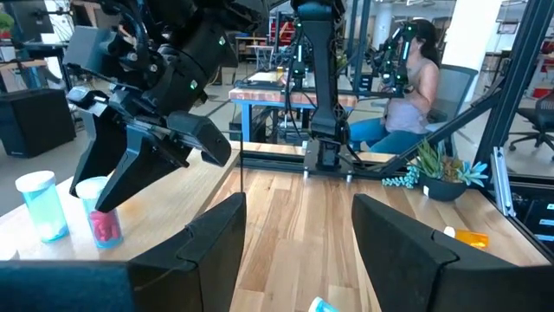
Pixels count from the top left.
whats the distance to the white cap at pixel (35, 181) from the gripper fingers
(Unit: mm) 250 millimeters away.
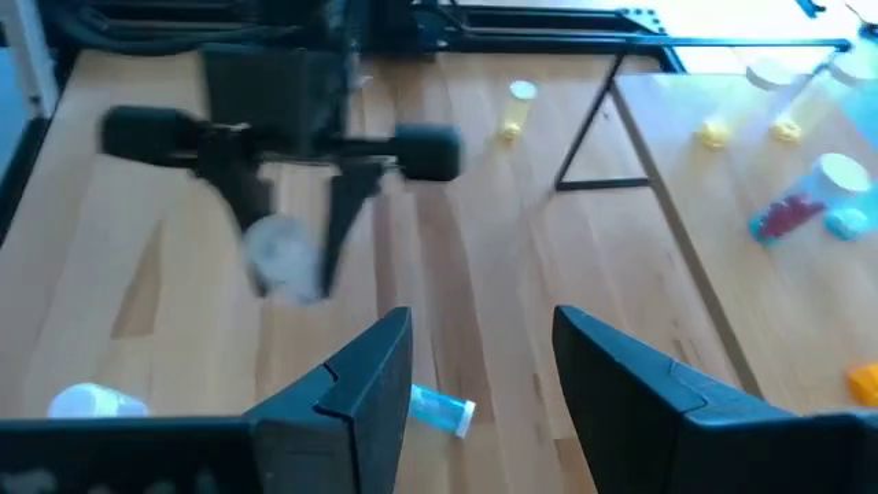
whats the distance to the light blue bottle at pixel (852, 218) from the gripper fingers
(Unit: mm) 314 millimeters away.
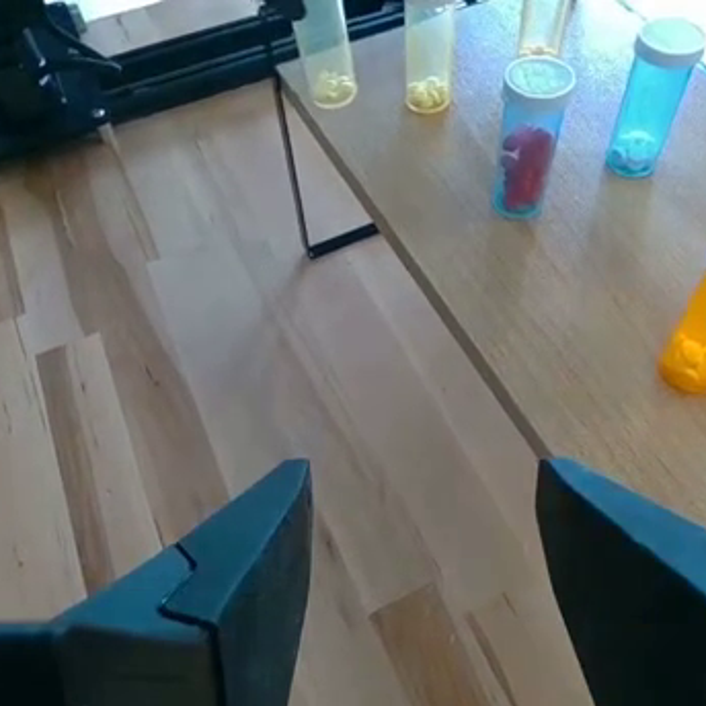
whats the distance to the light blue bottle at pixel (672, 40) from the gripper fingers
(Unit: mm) 232 millimeters away.
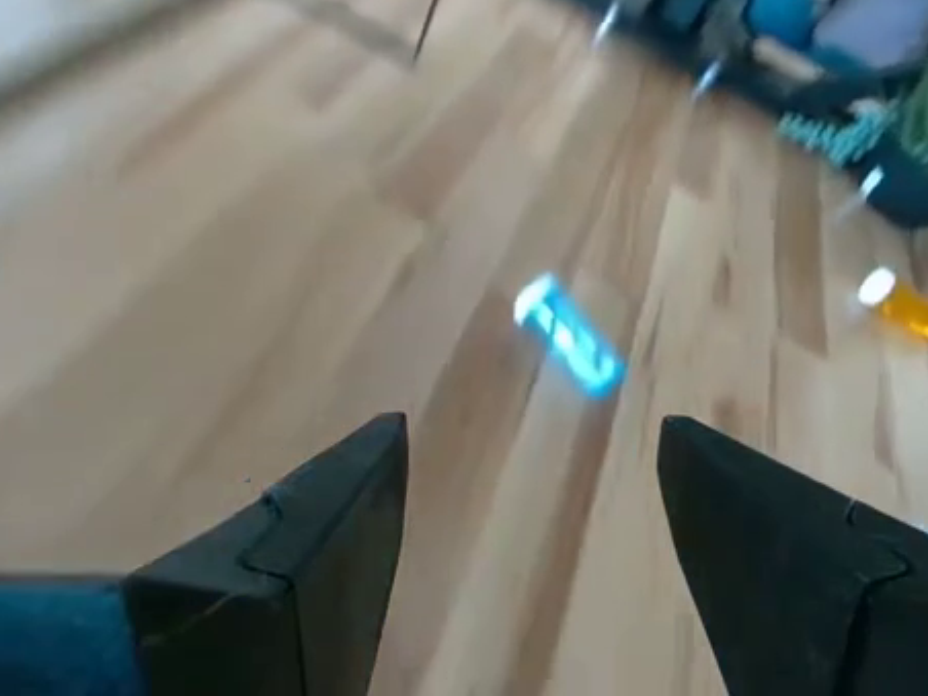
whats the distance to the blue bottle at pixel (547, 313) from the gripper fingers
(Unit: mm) 233 millimeters away.
